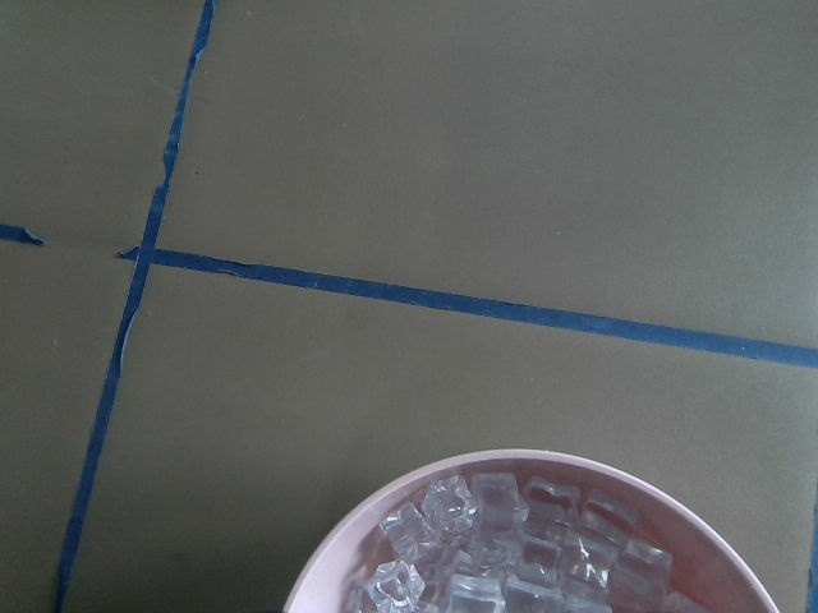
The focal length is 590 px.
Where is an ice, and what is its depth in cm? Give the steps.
Pixel: (413, 539)
Endpoints: (394, 512), (423, 556)
Size in pixels = sqrt((423 - 394)^2 + (556 - 512)^2) = 53 px
Physical size: about 2.5 cm
Distance from the camera = focal length * physical size / size in pixels = 590 * 2.5 / 53 = 27.8 cm
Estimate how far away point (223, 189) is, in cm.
37.5
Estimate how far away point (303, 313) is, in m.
0.355
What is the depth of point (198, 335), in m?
0.362
